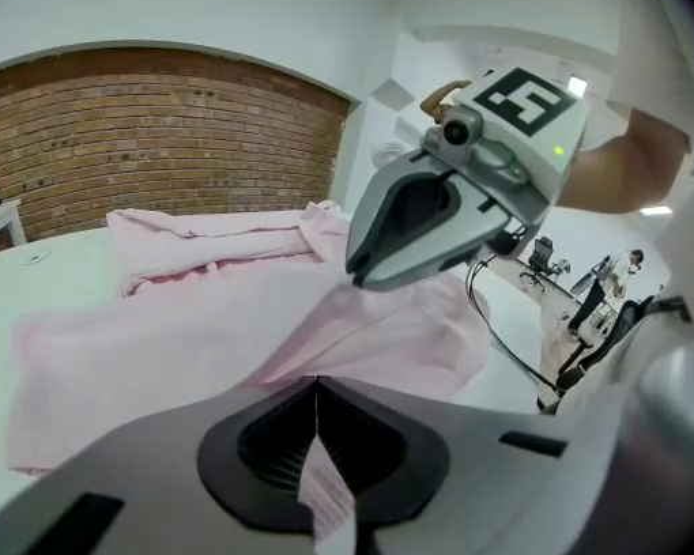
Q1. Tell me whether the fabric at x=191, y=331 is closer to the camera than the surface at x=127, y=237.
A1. Yes

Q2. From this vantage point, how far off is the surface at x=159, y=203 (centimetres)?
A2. 85.7 cm

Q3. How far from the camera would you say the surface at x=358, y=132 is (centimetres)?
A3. 144.0 cm

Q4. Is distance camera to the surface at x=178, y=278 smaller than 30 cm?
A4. Yes

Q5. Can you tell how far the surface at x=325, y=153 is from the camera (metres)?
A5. 1.525 m

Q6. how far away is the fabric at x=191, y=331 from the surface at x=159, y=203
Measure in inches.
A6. 50.2 in

